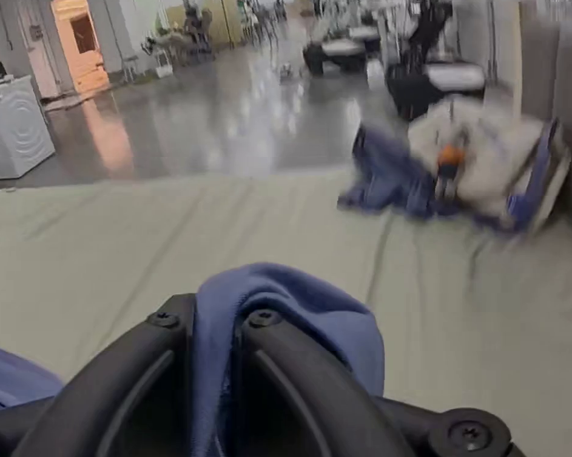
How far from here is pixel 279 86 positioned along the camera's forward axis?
142.96 inches

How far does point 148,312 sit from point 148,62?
6806 mm

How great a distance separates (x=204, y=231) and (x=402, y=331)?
45.9cm

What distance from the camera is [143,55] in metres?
5.800

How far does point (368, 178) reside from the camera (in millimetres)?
794

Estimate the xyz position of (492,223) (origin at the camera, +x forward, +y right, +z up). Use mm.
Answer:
(619, 408, -9)

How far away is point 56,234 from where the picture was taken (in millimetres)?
783

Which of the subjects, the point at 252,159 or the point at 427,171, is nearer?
the point at 427,171

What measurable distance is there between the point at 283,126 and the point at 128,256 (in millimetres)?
2131

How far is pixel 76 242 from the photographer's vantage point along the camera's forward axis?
2.454 feet

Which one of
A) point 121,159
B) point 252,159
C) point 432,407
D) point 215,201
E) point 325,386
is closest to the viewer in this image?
point 325,386

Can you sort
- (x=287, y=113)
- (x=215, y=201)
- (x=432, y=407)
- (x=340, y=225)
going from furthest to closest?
(x=287, y=113), (x=215, y=201), (x=340, y=225), (x=432, y=407)

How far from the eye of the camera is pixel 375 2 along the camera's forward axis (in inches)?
125.11

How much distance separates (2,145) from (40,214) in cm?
217.4

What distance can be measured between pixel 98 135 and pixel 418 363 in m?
3.674

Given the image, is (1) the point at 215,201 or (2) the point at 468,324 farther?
(1) the point at 215,201

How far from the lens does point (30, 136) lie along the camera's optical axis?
243.2 cm

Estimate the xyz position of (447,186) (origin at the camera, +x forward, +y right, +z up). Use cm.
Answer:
(67.0, 33.4, 7.2)

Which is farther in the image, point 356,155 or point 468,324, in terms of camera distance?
point 356,155

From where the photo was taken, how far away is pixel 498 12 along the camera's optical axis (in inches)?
88.46

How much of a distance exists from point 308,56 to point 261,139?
1.774 meters

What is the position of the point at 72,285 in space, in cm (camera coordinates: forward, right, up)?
(62.1, -43.0, -13.6)

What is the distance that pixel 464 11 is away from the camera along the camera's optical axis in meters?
2.901
